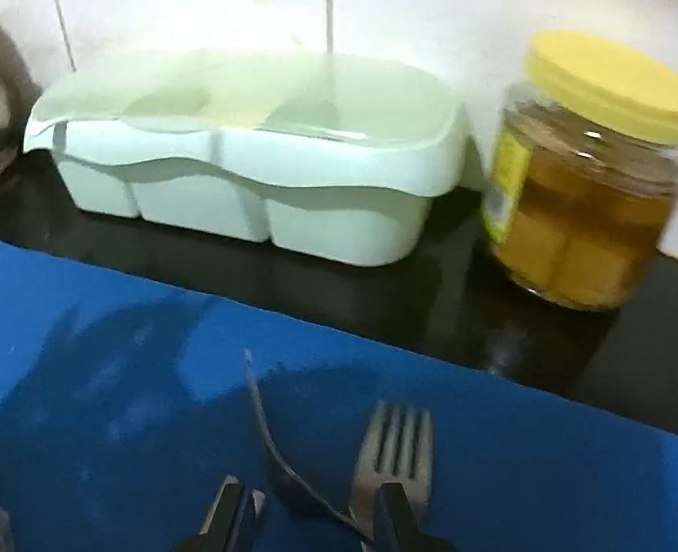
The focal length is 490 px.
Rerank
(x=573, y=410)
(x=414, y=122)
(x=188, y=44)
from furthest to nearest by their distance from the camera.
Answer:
(x=188, y=44), (x=414, y=122), (x=573, y=410)

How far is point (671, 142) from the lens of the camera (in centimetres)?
14.5

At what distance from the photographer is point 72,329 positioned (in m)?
0.199

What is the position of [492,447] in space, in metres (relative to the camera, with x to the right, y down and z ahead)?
(0.056, 0.059, 0.162)

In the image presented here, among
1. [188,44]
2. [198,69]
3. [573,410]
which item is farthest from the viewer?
[188,44]

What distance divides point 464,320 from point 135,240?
0.170 metres

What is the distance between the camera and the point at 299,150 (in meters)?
0.183

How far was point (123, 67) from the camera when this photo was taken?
0.256 metres

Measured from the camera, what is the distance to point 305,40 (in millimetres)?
251

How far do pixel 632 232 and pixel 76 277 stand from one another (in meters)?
0.256

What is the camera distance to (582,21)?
192 mm

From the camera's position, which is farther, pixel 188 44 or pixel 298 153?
pixel 188 44

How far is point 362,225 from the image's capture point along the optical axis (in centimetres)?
20.6

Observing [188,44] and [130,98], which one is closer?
[130,98]

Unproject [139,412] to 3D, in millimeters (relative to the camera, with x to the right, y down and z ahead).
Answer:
(-76, 50, 170)

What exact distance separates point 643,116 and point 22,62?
41.1 centimetres

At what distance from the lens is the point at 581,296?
0.199m

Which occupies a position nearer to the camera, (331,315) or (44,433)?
(44,433)

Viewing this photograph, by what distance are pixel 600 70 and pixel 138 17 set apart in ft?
0.861

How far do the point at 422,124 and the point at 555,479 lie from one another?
0.146 metres

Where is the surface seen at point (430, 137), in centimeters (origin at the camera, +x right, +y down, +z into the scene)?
(3.5, -5.5, 18.4)

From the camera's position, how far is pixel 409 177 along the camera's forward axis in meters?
0.179

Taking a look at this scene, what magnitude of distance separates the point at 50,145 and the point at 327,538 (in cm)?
22.5
